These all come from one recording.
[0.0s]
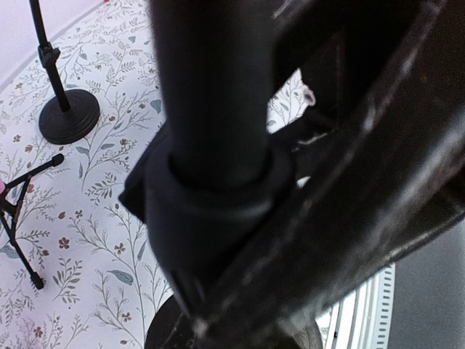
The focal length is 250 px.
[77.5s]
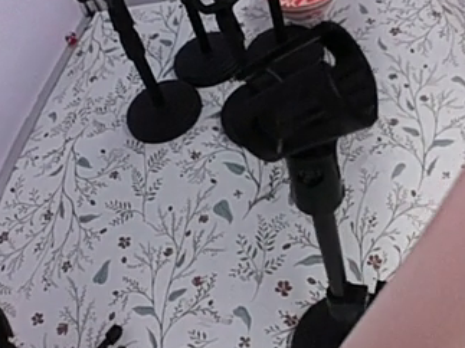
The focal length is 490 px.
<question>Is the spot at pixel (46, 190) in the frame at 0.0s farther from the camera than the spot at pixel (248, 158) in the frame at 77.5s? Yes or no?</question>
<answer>No.</answer>
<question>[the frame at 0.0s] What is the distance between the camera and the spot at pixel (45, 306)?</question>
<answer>22 cm.</answer>
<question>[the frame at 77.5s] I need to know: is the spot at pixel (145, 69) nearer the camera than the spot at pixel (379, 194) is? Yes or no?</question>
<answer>No.</answer>
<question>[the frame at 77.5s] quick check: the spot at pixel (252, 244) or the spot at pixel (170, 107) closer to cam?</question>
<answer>The spot at pixel (252, 244).</answer>
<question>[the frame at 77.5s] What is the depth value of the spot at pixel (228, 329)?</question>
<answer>48 cm.</answer>
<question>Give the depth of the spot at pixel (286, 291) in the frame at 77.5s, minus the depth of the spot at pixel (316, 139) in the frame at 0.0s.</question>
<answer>41 cm.</answer>
